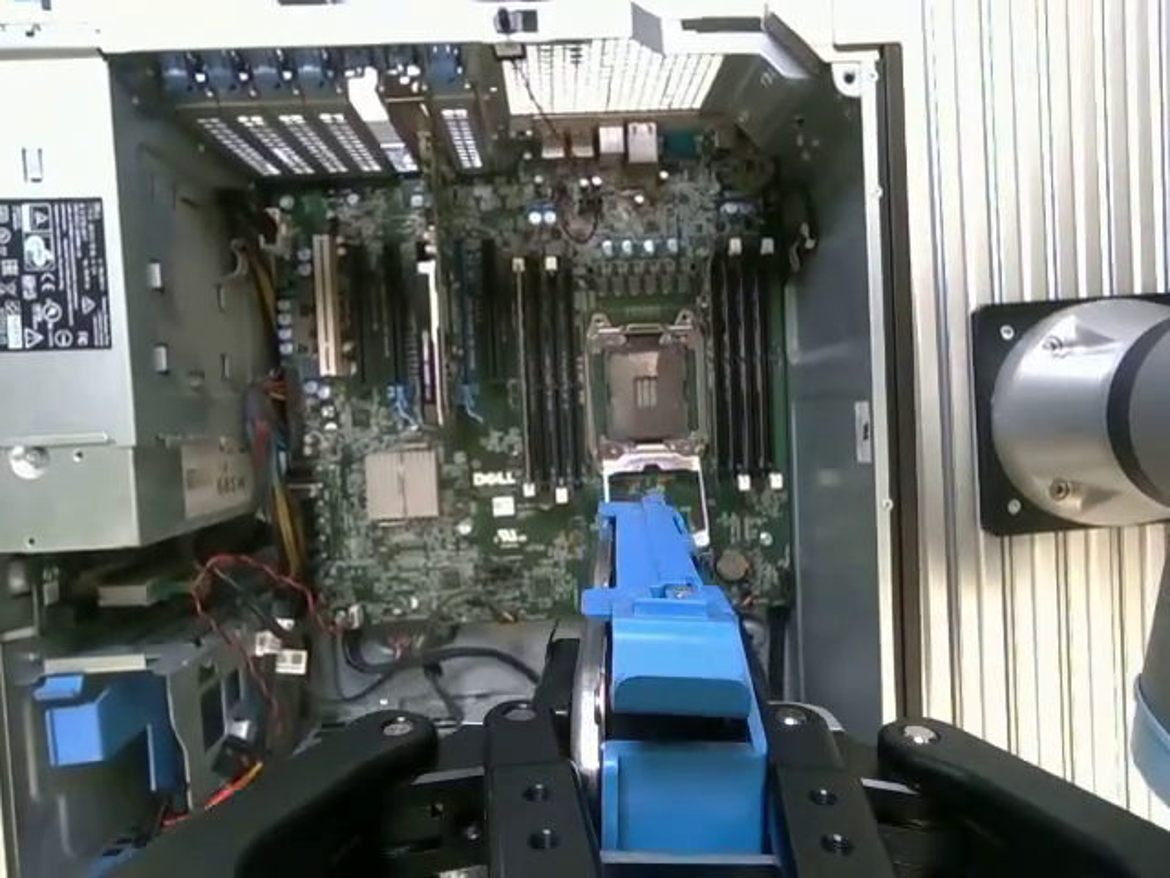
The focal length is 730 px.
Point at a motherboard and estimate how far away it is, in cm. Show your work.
Pixel: (545, 339)
Opposite edges: (289, 395), (784, 367)
Size in pixels = √((784 - 289)² + (395 - 367)²) = 496 px
Physical size ≈ 31.6 cm
Depth = focal length · physical size / size in pixels = 730 · 31.6 / 496 = 46.5 cm
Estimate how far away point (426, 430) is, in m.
0.461
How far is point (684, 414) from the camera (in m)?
0.467
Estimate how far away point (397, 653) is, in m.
0.469
